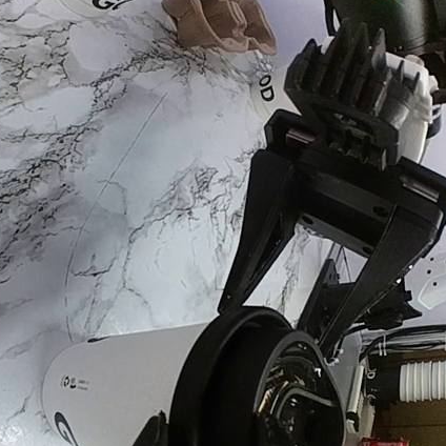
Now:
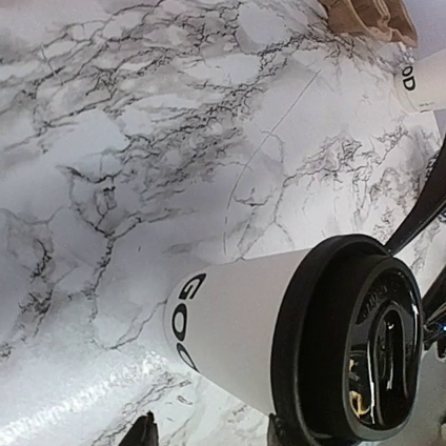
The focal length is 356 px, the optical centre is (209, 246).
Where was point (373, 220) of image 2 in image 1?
hidden
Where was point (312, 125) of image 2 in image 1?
[159, 160]
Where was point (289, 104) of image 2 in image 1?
[130, 141]
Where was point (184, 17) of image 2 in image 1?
[0, 49]
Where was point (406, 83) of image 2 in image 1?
[264, 93]
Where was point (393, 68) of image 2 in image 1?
[250, 78]
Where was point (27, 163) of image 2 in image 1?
out of view
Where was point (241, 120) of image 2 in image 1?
[71, 172]
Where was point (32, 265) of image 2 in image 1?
out of view
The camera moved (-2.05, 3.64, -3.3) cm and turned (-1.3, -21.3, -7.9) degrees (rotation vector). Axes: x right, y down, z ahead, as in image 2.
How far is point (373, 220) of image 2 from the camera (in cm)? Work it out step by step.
In image 1: hidden, so can't triangulate
Depth by eye: about 33.8 cm
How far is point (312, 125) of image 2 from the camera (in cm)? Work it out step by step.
In image 1: (159, 160)
Lens distortion: too large to triangulate
Depth by eye: about 28.8 cm
